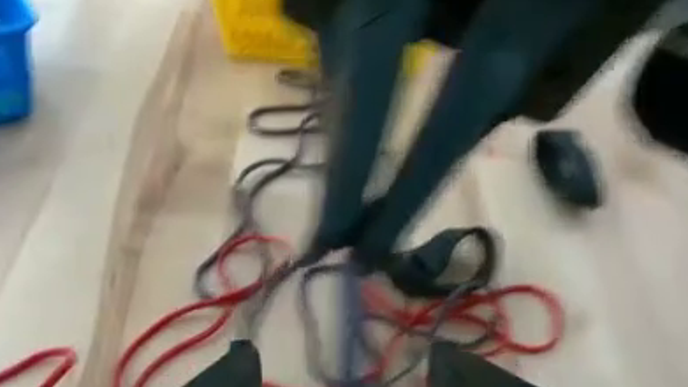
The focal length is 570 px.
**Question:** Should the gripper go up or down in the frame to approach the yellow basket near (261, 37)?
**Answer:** up

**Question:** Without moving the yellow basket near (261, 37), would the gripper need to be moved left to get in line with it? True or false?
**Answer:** True.

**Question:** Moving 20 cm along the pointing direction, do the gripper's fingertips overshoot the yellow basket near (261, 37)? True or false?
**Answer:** False.

